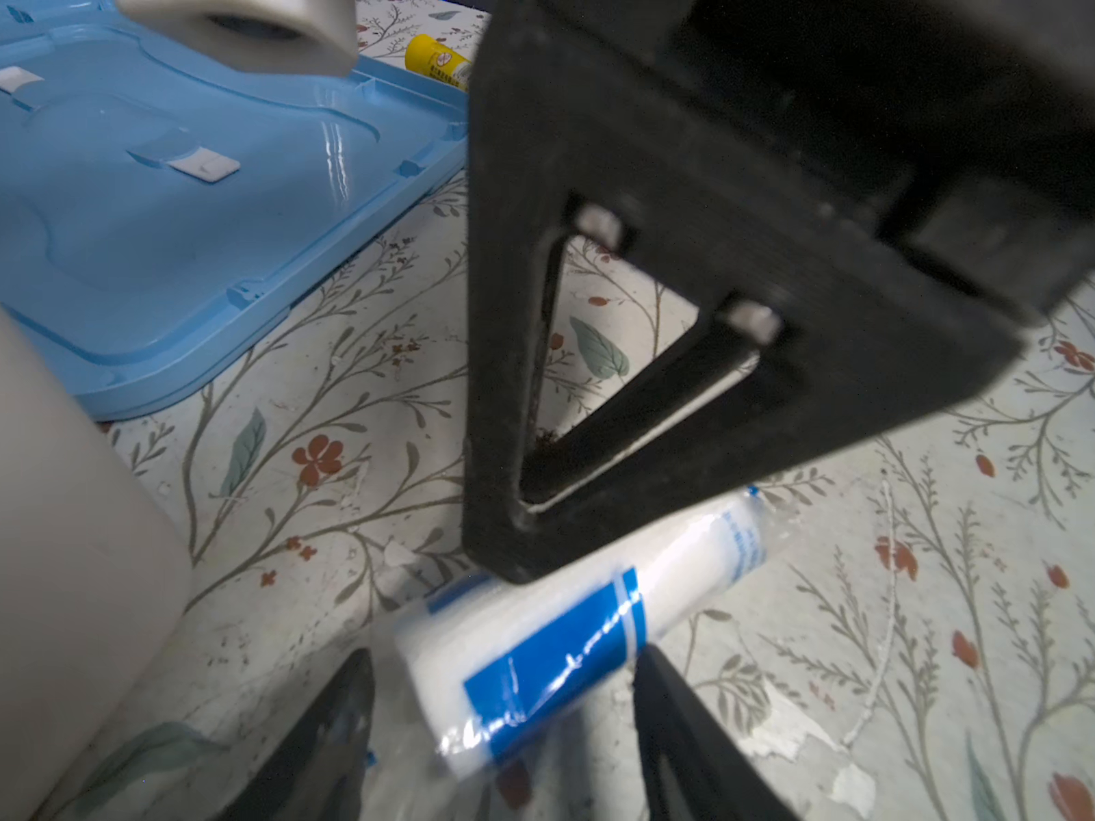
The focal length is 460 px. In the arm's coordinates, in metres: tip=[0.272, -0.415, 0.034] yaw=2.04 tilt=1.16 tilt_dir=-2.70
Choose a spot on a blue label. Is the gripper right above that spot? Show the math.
Blue label: at (541, 654)
Where the gripper would land: (499, 677)
Offset right in the picture ~ 0.008 m
Offset up in the picture ~ 0.002 m
Picture right, in the arm's axes = (cos(yaw), sin(yaw)) = (cos(2.04), sin(2.04)) = (-0.452, 0.892)
Picture up, in the arm's axes = (-sin(yaw), cos(yaw)) = (-0.892, -0.452)
Move = offset right * picture right + offset up * picture up = 0.008 * (-0.452, 0.892) + 0.002 * (-0.892, -0.452) = (-0.005, 0.006) m
New position = tip + move = (0.272, -0.415) + (-0.005, 0.006) = (0.267, -0.409) m
Length of the move = sqrt((-0.005)**2 + 0.006**2) = 0.008 m
Lined up (within 0.02 m)? 0.008 < 0.02, so yes
